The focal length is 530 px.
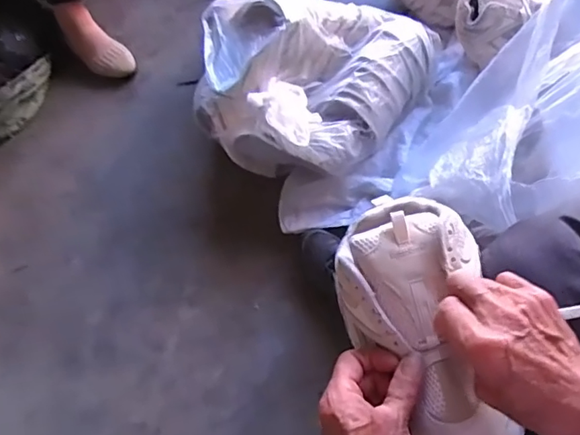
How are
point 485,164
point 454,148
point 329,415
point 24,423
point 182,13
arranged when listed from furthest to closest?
point 182,13
point 24,423
point 454,148
point 485,164
point 329,415

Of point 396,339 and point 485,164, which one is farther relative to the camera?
point 485,164

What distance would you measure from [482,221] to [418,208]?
441 millimetres

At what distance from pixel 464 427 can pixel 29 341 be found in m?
0.916

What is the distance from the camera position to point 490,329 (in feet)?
1.049

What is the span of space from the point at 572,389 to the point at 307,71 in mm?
870

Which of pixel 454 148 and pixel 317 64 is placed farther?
pixel 317 64

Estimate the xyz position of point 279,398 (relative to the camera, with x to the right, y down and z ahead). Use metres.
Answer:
(-0.010, 0.314, 0.930)

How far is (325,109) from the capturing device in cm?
98.8

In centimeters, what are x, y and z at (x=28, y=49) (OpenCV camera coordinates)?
(-55.2, -36.8, 132.3)

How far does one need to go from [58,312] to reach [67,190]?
26.1 cm

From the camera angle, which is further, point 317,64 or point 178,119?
point 178,119

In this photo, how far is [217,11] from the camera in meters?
1.114

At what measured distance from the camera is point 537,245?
40.0 cm

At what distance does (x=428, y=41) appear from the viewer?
1.073 meters

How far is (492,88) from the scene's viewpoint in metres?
0.894

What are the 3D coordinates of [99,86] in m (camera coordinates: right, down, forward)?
(-0.418, -0.300, 1.348)

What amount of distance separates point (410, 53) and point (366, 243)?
2.418 ft

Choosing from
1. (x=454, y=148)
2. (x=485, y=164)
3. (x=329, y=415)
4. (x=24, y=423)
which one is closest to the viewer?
(x=329, y=415)

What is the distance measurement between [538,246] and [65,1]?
1244 mm

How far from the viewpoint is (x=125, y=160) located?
1.199 metres

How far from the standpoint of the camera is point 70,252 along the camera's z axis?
1.142 m

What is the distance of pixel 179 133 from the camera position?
1.179m
